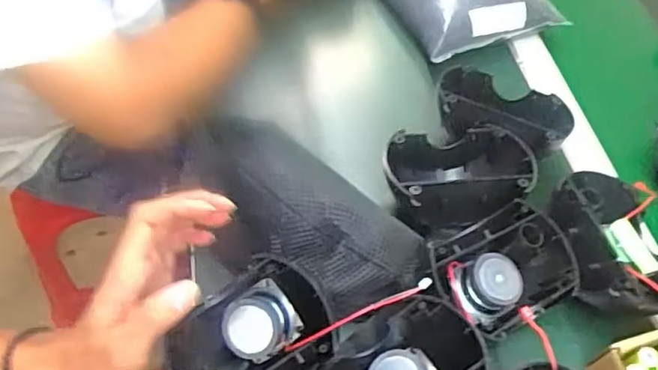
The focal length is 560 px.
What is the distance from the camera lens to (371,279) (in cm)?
43.2

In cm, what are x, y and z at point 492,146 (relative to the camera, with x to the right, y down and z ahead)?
(15.9, -3.8, 54.9)

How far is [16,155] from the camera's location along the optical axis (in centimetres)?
76.6

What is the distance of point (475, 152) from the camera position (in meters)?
0.557

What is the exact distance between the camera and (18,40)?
1.745 ft

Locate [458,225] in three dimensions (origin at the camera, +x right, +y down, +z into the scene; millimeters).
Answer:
(122, 38, 534)

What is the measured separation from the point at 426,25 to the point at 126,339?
48.5 cm

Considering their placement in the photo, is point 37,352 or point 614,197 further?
point 614,197

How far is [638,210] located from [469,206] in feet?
0.473

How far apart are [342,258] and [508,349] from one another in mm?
171

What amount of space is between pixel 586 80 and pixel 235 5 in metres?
0.715

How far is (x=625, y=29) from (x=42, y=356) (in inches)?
39.37

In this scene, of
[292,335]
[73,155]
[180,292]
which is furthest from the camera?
[73,155]

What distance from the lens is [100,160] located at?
750 mm

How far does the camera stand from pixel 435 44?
0.646m

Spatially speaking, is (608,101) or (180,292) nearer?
(180,292)

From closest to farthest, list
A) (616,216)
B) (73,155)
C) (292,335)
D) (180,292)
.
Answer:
(180,292) → (292,335) → (616,216) → (73,155)

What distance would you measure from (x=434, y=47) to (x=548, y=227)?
0.260 meters

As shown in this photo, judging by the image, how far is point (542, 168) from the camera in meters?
0.554

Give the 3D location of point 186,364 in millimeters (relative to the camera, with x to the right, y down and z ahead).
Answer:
(-112, 140, 441)

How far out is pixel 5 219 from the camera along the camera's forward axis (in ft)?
4.950

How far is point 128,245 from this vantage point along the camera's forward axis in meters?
0.375

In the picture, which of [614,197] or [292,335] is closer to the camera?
[292,335]
